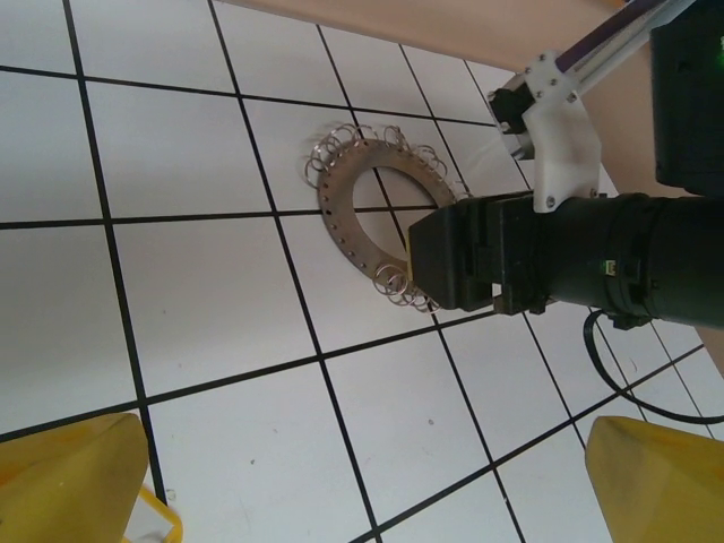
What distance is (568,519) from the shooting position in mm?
313

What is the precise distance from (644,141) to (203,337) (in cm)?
64.7

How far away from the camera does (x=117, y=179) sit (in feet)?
0.84

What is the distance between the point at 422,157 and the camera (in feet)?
1.32

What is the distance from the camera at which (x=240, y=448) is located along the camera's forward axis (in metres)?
0.23

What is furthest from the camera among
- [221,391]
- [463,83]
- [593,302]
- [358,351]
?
[463,83]

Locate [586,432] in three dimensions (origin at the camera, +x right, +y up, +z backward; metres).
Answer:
(0.184, -0.129, -0.361)

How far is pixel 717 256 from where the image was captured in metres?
0.17

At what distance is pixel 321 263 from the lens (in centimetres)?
30.2

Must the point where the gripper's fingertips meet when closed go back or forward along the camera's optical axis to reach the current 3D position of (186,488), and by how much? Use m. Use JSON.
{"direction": "forward", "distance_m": 0.115}

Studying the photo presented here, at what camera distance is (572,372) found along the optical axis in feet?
1.26

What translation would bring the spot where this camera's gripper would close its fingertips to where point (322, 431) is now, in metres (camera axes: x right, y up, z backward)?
(-0.022, -0.055, -0.159)

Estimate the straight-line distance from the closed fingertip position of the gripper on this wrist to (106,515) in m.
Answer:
0.05

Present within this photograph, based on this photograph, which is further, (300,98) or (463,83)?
(463,83)

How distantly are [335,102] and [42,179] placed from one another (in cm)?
22.7

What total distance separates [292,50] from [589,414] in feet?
1.30

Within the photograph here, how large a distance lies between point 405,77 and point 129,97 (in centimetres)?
26.9

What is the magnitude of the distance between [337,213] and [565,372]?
0.774 ft

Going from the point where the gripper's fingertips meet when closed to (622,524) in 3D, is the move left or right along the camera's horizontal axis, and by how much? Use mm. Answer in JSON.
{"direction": "right", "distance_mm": 47}

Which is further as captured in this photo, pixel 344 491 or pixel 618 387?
pixel 618 387

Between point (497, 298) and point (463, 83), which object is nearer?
point (497, 298)

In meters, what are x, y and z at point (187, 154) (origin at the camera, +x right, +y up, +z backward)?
(-0.110, 0.076, -0.285)

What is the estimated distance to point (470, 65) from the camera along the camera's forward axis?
0.53 metres

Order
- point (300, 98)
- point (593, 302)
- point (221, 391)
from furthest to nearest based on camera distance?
point (300, 98)
point (221, 391)
point (593, 302)

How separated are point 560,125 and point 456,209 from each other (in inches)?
2.61

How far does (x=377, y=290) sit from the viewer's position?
31.5cm

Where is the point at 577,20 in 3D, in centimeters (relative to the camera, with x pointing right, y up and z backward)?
(28.7, 33.4, -58.4)
